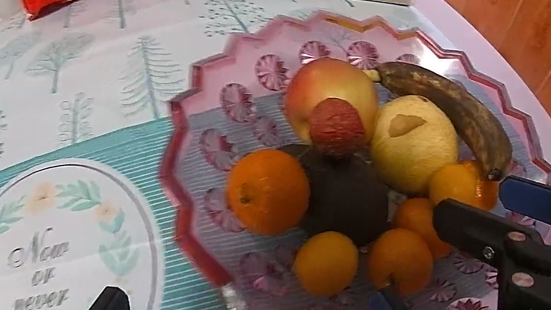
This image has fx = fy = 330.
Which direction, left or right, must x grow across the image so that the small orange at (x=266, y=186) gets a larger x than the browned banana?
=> left
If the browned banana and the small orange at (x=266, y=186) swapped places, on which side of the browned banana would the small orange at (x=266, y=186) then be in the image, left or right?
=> right
